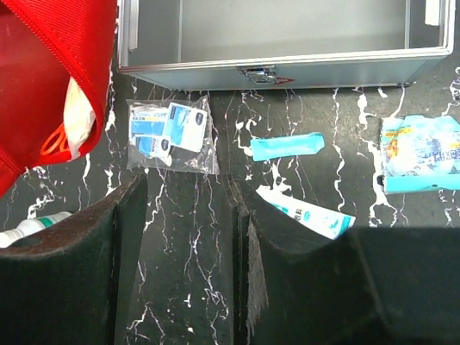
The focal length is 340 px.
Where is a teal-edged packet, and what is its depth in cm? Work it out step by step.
Position in the image: (425, 151)
Endpoints: (426, 117), (429, 190)
Apparent size = √((429 - 426)² + (190 - 117)²) = 73 px
Real size ≈ 6.5 cm
Distance from the camera = focal length × real size / apparent size = 340 × 6.5 / 73 = 30.3 cm
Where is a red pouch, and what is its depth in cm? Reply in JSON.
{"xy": [29, 12], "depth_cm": 16.4}
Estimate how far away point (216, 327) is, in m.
0.388
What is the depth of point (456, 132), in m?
0.295
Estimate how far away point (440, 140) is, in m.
0.299
